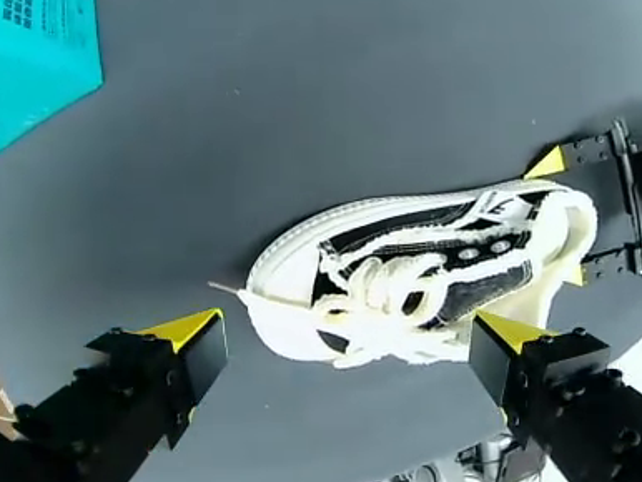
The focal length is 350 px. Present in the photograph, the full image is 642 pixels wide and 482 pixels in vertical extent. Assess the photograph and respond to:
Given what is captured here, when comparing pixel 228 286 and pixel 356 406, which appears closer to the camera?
pixel 228 286

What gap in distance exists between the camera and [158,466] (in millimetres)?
310

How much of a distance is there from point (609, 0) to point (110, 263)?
55.1 cm

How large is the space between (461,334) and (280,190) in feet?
0.504

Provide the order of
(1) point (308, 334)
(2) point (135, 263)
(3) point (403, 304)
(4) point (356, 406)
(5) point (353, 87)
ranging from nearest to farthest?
(3) point (403, 304) → (1) point (308, 334) → (5) point (353, 87) → (2) point (135, 263) → (4) point (356, 406)

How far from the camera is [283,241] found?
0.229 m

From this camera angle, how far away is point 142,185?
0.798 feet

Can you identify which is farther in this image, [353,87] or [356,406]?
[356,406]

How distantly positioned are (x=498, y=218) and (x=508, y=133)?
0.093 meters

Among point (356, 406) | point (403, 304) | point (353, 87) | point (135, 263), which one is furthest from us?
point (356, 406)

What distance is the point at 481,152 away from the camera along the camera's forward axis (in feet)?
0.796

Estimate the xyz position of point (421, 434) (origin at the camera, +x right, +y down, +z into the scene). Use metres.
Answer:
(0.093, 0.195, 0.301)

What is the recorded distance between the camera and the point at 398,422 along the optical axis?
29.5 cm

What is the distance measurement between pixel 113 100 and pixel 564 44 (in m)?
0.391

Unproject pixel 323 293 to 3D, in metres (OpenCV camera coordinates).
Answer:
(0.001, 0.031, 0.207)

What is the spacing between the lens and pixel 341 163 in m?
0.243

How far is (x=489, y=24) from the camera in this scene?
219 mm

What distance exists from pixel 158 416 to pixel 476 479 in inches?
56.37

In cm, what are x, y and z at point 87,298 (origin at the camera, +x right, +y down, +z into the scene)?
(-21.0, 5.8, 26.3)

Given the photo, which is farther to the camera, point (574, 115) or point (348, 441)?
point (348, 441)

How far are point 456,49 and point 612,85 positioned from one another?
18.3 centimetres

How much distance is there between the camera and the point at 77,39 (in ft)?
0.600

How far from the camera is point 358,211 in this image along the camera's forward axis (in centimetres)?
22.7
